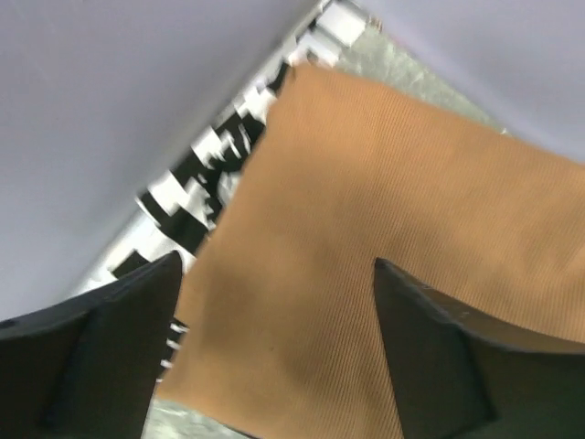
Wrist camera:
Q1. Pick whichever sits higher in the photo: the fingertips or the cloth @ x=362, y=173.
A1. the cloth @ x=362, y=173

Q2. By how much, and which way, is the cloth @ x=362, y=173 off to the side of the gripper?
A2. right 0.044 meters

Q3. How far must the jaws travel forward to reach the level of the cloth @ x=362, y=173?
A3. 0.064 meters

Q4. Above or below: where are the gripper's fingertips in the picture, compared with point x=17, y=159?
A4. below

